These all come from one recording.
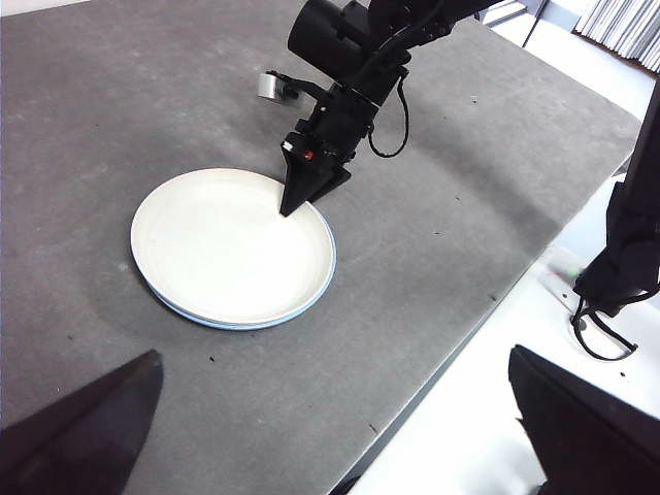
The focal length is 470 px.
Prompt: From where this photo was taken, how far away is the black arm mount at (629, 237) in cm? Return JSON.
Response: {"value_cm": 49.1}

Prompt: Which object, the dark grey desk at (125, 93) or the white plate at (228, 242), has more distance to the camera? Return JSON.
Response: {"value": "dark grey desk"}

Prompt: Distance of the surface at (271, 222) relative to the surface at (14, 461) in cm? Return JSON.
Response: {"value_cm": 46.4}

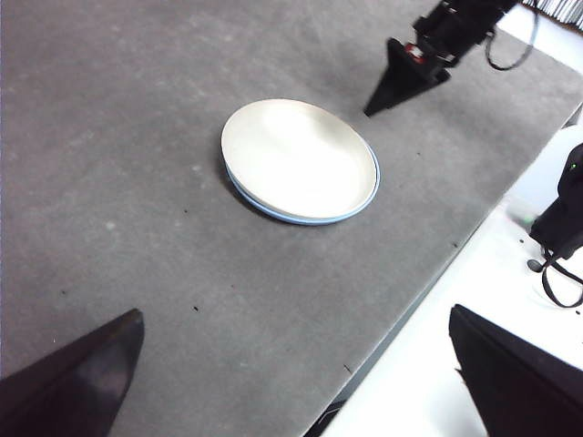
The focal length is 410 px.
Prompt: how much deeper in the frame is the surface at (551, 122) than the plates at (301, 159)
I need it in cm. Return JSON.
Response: {"value_cm": 17.6}

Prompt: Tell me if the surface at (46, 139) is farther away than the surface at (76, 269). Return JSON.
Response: {"value": true}

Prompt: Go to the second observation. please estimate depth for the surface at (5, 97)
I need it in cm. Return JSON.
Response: {"value_cm": 53.3}

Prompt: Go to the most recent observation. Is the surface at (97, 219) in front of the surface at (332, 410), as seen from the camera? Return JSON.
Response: {"value": false}

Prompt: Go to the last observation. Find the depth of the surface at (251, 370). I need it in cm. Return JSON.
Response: {"value_cm": 38.3}

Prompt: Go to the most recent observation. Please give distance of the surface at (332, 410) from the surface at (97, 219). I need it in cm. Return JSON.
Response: {"value_cm": 31.1}

